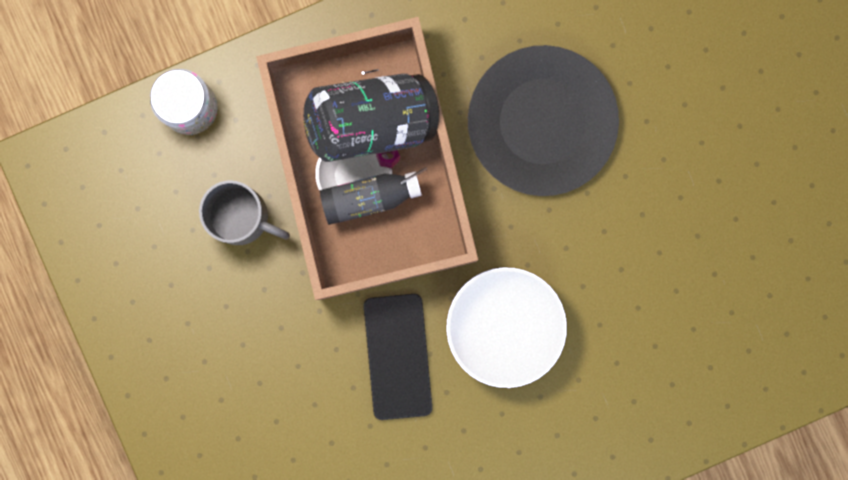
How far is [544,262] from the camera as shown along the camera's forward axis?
102.99 inches

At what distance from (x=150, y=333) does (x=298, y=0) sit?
0.838 metres

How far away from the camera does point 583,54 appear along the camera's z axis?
262.4cm

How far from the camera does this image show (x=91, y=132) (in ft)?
8.596

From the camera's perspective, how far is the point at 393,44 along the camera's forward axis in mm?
2621

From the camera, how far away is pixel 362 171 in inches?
102.84

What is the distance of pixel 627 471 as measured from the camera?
260.8cm

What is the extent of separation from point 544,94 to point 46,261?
0.657 metres

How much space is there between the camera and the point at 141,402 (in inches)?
102.75

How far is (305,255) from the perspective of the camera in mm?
2496

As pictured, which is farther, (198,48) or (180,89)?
(198,48)

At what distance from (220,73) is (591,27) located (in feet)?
1.539

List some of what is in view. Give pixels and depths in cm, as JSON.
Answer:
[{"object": "bottle", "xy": [367, 196], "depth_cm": 253.8}, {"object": "jar", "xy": [183, 101], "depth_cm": 248.8}]

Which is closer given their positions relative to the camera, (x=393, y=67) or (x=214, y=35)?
(x=393, y=67)

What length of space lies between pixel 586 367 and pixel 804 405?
0.276 metres

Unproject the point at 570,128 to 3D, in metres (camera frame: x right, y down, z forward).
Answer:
(0.183, -0.140, 2.617)

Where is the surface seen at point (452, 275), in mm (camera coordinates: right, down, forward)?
(36, 44, 2615)
